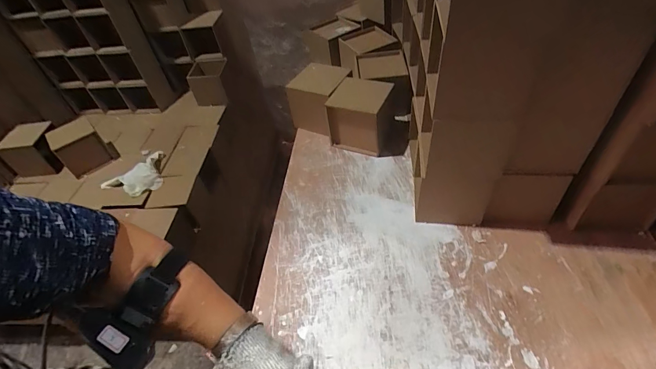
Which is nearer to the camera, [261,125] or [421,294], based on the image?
[421,294]

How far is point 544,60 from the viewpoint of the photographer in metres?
0.365

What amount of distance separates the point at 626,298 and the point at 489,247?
183 millimetres

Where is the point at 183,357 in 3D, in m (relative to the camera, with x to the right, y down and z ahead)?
(-0.495, 0.591, 1.221)

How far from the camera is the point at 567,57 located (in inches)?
14.32

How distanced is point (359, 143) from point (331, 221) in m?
0.204

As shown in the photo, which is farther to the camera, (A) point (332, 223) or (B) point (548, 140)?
(A) point (332, 223)

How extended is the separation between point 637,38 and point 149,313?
0.555 m

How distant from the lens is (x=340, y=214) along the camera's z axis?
639mm

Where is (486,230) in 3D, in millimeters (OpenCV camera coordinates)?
(267, 77, 585)

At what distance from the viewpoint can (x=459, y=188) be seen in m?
0.550

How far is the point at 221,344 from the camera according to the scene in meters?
0.340

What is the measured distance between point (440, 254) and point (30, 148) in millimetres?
1166

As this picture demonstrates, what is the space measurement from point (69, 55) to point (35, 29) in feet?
0.353

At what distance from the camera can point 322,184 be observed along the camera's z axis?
0.700 metres

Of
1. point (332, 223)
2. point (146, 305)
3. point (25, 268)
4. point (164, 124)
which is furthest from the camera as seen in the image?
point (164, 124)

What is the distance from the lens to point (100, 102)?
4.247 ft

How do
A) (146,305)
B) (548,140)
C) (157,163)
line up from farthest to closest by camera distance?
(157,163) > (548,140) > (146,305)

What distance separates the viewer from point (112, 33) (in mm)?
1084

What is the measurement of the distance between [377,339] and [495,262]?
0.222m

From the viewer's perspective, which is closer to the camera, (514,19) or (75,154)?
(514,19)

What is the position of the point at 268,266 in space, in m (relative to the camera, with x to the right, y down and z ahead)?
(-0.099, 0.135, 0.587)

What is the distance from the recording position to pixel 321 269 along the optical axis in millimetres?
569
